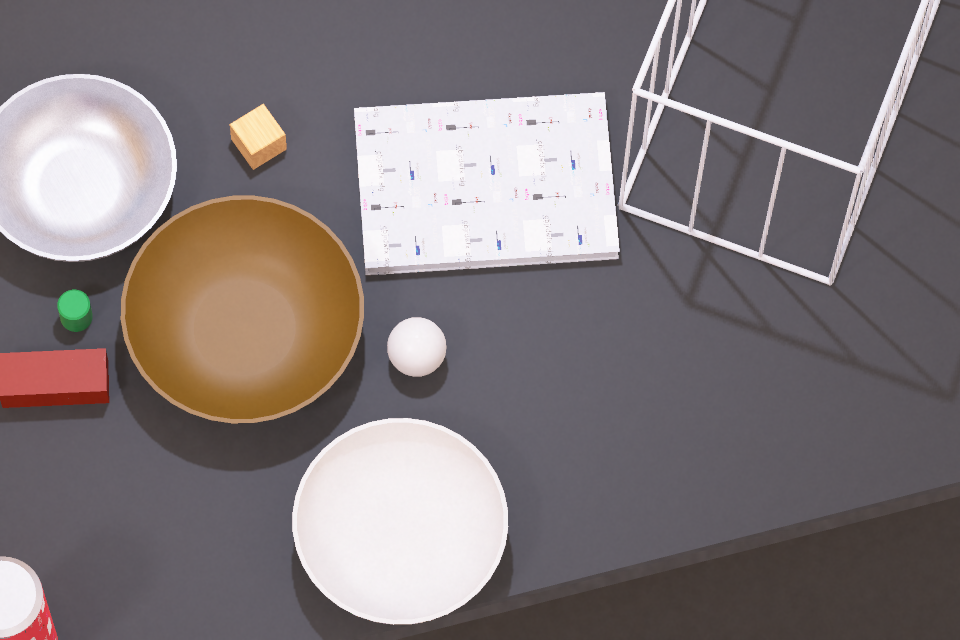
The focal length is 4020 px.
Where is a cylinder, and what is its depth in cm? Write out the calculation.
Position in the image: (75, 310)
Opposite edges: (70, 290), (79, 330)
Span in pixels = sqrt((79 - 70)**2 + (330 - 290)**2) = 41 px
True span ~ 2.8 cm
Distance from the camera = focal length * true span / span in pixels = 4020 * 2.8 / 41 = 274.5 cm
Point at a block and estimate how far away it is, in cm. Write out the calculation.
Position in the image: (54, 378)
Opposite edges: (53, 351), (55, 405)
Span in pixels = sqrt((55 - 53)**2 + (405 - 351)**2) = 54 px
True span ~ 3.6 cm
Distance from the camera = focal length * true span / span in pixels = 4020 * 3.6 / 54 = 268.0 cm
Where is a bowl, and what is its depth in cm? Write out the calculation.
Position in the image: (82, 167)
Opposite edges: (88, 75), (88, 260)
Span in pixels = 260 - 75 = 185 px
True span ~ 13.0 cm
Distance from the camera = focal length * true span / span in pixels = 4020 * 13.0 / 185 = 282.5 cm
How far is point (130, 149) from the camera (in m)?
2.762
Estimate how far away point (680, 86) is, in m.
2.793
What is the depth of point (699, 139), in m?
2.779
